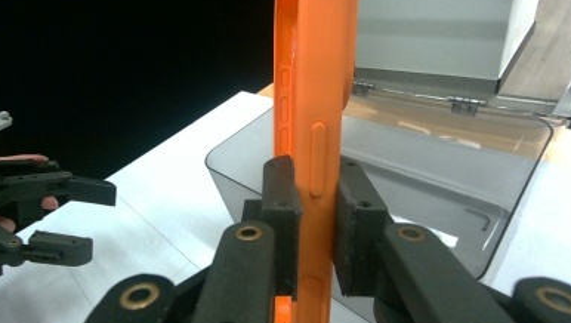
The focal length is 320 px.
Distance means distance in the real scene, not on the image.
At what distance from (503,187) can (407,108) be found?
121mm

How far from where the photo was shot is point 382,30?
1.661 metres

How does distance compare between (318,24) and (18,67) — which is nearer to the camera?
(318,24)

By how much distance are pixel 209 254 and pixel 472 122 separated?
0.281 meters

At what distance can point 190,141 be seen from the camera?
1.712ft

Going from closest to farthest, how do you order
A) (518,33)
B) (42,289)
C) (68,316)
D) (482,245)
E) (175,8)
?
(482,245) < (68,316) < (42,289) < (175,8) < (518,33)

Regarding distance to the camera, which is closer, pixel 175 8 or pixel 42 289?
pixel 42 289

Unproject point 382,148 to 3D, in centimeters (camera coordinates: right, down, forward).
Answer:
(12.0, -1.5, 40.3)

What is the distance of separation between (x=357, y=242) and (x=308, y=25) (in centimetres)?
5.2

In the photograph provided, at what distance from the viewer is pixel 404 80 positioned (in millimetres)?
1743

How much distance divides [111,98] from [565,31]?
236.0cm

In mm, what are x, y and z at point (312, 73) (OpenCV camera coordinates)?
(7, -22, 79)

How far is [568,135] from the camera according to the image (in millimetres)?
381

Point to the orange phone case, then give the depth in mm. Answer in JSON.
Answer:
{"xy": [314, 101], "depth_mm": 81}

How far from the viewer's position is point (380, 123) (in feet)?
1.465

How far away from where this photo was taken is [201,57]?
1.185 meters

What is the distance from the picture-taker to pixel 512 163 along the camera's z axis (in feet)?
1.115

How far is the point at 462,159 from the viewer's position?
359mm
